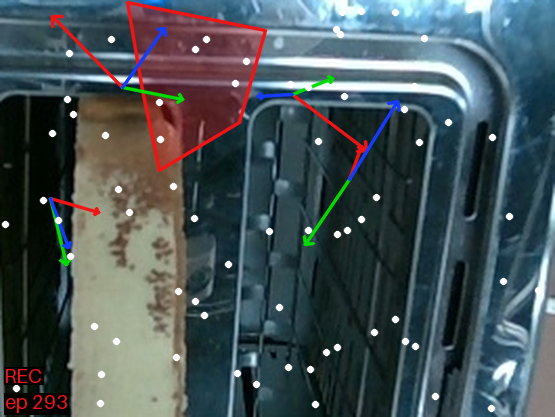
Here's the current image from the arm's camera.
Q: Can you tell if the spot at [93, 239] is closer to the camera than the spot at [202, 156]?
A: Yes
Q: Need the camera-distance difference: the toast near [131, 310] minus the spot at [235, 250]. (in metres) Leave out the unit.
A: -0.044
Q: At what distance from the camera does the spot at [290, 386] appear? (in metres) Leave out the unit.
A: 0.326
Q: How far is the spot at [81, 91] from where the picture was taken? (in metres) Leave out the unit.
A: 0.158
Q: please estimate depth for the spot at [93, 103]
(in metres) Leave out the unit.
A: 0.156
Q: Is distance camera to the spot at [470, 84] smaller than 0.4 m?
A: Yes
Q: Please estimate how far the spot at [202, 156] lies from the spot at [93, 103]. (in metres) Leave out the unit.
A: 0.026
